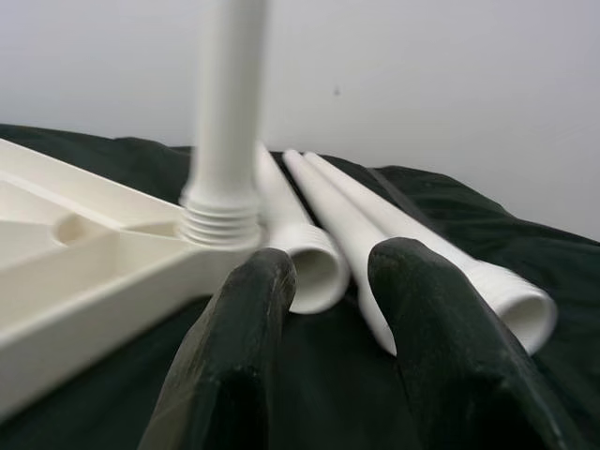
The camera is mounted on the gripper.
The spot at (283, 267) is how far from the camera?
Around 8.6 centimeters.
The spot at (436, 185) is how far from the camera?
Around 54.1 centimeters.
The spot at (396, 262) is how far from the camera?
Around 8.8 centimeters.
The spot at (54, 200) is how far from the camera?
Around 29.9 centimeters.
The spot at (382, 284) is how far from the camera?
Around 9.4 centimeters.
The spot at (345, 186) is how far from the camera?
Around 37.7 centimeters.
